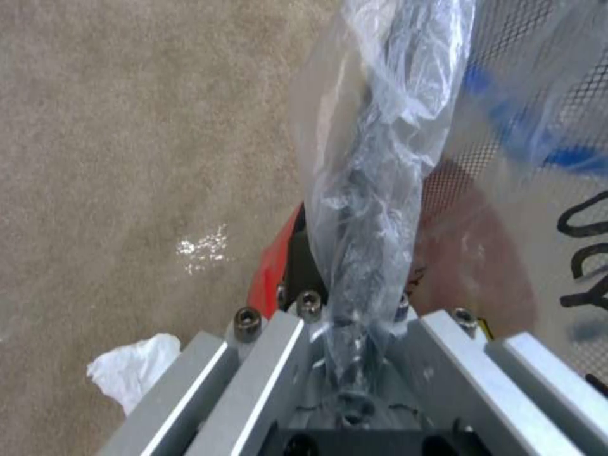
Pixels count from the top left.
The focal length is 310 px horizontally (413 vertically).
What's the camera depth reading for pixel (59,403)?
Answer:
Maybe 33.9cm.
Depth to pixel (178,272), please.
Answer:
The camera is 41.2cm from pixel (178,272).
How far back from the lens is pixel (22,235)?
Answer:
The camera is 37.1cm from pixel (22,235).
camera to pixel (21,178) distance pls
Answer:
Depth: 38.8cm.
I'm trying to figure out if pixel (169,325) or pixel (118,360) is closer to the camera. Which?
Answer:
That would be pixel (118,360).
